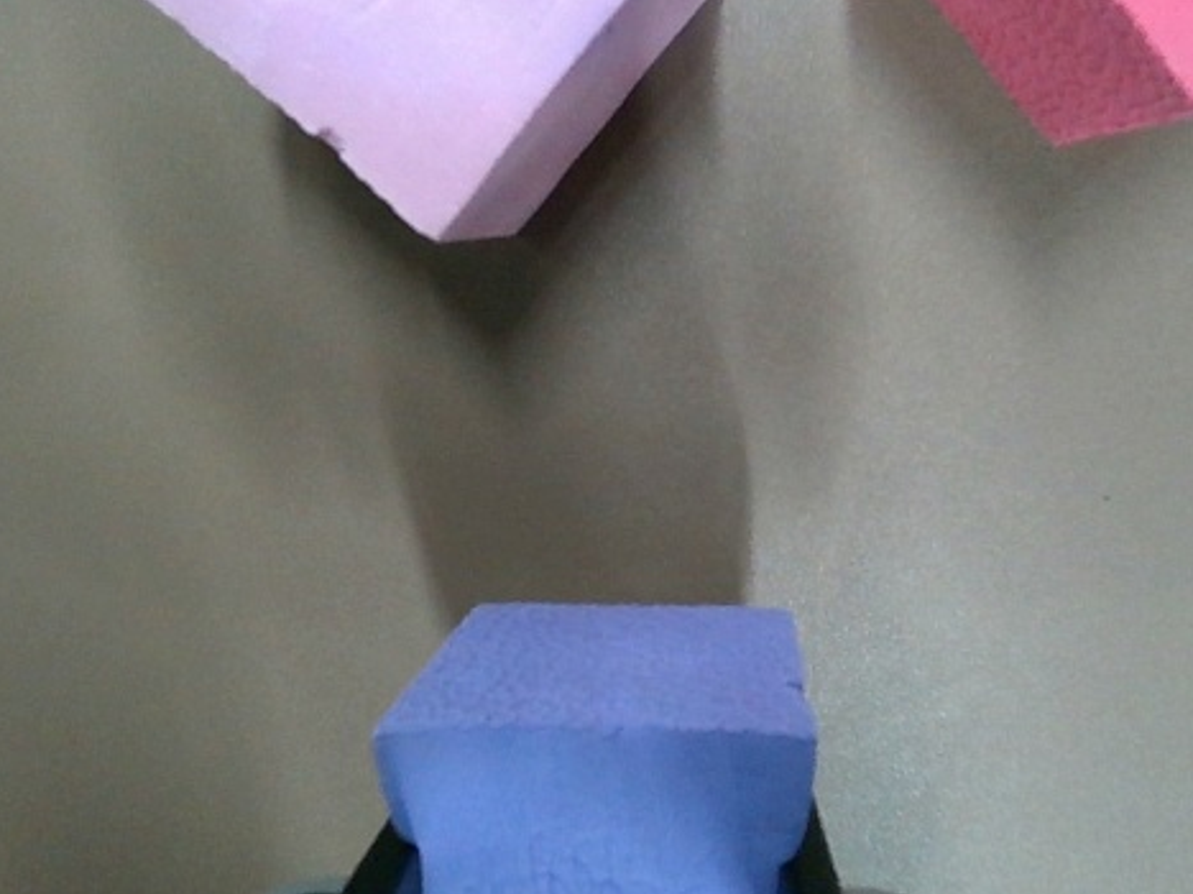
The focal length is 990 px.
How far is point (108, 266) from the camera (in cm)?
20.3
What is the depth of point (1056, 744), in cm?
22.3
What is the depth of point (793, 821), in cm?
13.0
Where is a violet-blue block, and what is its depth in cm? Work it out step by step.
Location: (599, 765)
Endpoints: (420, 851), (793, 851)
Size in pixels = 793 − 420 = 373 px
Actual size ≈ 5.0 cm
Distance from the camera = focal length × actual size ÷ size in pixels = 990 × 5.0 ÷ 373 = 13.3 cm
